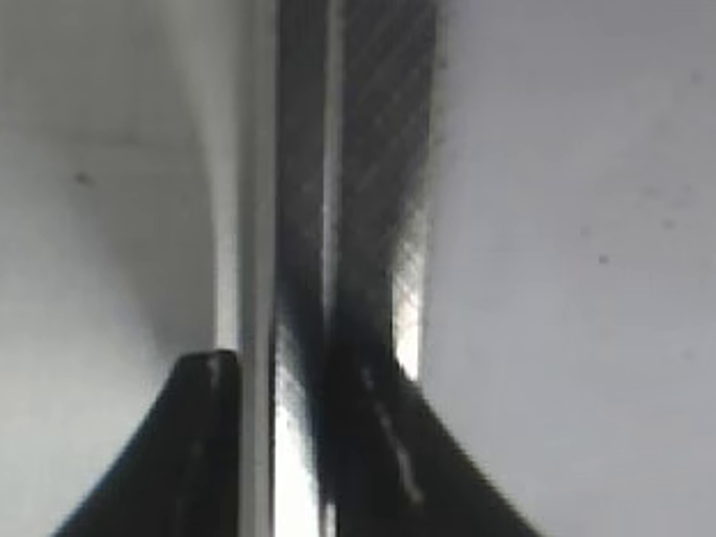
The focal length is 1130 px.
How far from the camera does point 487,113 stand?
0.122m

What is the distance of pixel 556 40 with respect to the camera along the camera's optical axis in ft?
0.392

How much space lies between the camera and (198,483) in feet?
0.303

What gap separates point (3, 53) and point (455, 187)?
5.1 centimetres

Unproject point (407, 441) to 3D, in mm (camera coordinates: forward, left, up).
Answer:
(100, -4, -15)

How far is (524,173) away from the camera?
0.415 ft

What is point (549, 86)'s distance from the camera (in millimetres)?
122

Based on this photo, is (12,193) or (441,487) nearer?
(441,487)

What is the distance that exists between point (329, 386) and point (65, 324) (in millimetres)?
32

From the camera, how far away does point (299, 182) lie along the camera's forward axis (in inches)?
4.74

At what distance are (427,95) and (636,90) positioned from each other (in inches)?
0.90

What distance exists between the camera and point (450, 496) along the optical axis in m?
0.092

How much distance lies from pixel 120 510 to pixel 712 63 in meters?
0.078

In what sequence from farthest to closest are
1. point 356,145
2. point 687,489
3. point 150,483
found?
point 687,489, point 356,145, point 150,483

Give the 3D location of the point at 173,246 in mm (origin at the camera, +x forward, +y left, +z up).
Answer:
(131, 21, 2)

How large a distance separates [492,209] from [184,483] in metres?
0.052

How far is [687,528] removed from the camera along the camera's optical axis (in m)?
0.163

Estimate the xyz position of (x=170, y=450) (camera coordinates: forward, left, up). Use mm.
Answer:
(97, 16, -15)

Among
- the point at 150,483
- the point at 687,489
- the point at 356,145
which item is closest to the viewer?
the point at 150,483

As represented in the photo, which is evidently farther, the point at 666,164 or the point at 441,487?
the point at 666,164

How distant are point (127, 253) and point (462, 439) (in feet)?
0.157

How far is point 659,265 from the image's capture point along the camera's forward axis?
0.136m

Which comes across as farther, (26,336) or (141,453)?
(26,336)
